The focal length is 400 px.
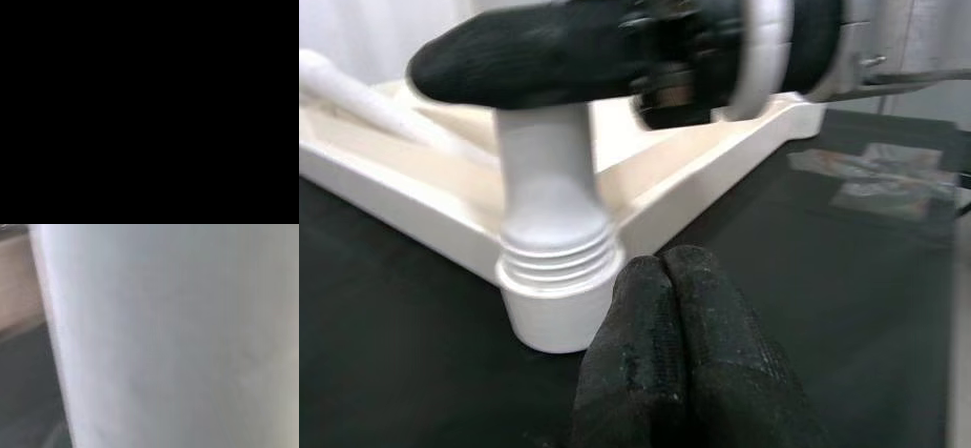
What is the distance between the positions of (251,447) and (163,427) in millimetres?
12

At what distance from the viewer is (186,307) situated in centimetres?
5.1

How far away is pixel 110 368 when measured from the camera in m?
0.054

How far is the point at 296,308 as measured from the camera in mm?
52

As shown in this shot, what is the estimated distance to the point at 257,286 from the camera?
50mm

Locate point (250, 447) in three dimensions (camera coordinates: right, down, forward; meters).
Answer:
(0.014, 0.015, 0.052)

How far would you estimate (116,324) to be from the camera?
5.3cm

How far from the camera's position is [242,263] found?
0.049 meters

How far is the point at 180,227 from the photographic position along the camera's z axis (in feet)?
0.158

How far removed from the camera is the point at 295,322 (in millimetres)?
53

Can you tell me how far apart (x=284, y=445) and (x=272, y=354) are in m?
0.013

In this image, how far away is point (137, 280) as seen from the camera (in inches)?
2.02

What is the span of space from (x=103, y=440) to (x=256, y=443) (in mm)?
21

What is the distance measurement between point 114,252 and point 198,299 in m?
0.012

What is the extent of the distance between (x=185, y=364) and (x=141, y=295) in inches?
0.42

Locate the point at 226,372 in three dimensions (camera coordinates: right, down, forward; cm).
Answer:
(1.0, 0.5, 5.2)

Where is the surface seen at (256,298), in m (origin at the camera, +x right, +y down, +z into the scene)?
(0.014, -0.005, 0.051)
